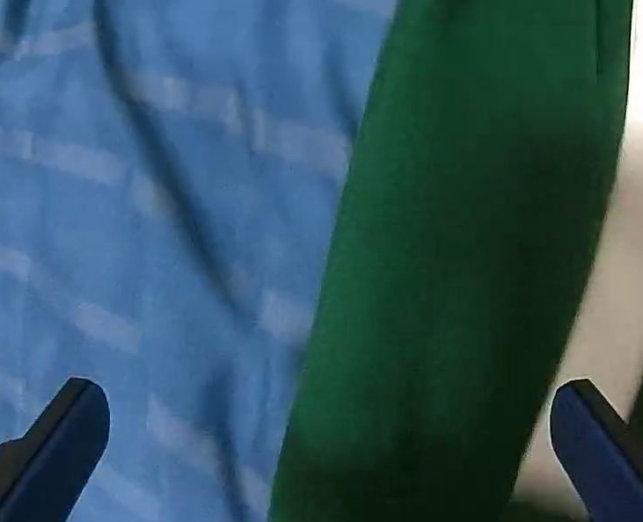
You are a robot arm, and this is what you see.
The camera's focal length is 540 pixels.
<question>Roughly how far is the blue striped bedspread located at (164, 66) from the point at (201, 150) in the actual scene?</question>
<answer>5 centimetres</answer>
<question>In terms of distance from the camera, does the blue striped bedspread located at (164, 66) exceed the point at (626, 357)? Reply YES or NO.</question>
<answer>YES</answer>
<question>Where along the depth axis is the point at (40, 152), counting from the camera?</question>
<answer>23 centimetres</answer>
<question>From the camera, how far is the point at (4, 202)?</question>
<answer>24 centimetres</answer>
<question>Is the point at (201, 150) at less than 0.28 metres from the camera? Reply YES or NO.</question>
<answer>YES</answer>
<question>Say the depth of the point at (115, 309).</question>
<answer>20 centimetres</answer>
